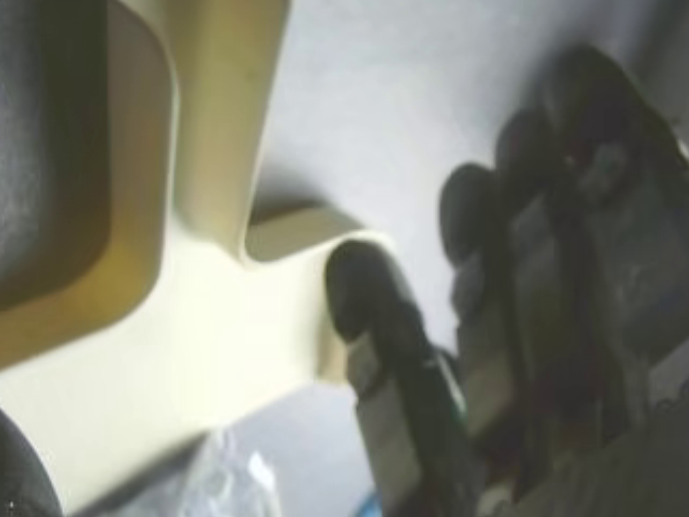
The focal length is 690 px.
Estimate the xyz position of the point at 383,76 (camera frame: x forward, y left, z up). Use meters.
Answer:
(0.238, -0.013, 0.058)

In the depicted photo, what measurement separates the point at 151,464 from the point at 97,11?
0.509 feet

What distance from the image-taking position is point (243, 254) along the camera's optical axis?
219mm

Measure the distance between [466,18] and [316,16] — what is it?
6.8cm

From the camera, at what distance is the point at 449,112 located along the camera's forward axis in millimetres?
278

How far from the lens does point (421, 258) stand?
1.124 feet

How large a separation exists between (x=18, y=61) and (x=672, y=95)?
33.2 centimetres

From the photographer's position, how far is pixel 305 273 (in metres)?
0.252

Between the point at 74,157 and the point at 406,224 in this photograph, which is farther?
the point at 406,224

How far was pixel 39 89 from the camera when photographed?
0.549 feet

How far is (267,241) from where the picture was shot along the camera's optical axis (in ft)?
0.771

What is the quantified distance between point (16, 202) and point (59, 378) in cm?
5.3

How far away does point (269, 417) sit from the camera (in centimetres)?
31.3

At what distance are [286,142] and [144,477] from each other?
130 millimetres

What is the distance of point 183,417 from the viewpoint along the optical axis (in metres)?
0.255

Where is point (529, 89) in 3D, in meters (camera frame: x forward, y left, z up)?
(0.311, -0.081, 0.075)

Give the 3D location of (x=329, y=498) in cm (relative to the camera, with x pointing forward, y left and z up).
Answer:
(43.5, 1.1, -15.1)

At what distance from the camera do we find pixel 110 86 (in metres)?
0.174

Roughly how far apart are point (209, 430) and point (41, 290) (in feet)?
0.308
